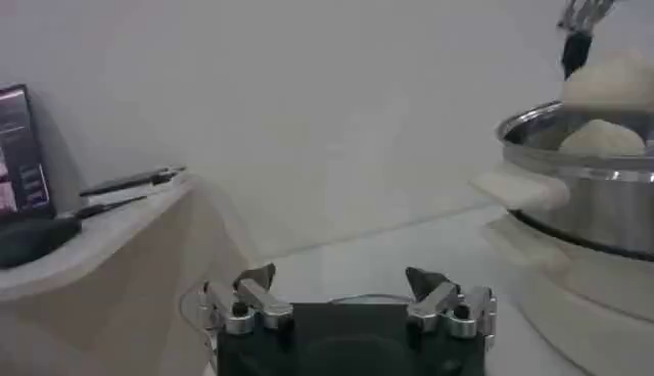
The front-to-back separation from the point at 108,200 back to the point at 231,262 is 147 millimeters.
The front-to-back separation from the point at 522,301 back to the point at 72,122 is 239 millimeters.
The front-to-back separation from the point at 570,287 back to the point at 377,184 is 373 millimeters.
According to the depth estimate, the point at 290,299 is 563 millimeters from the camera.
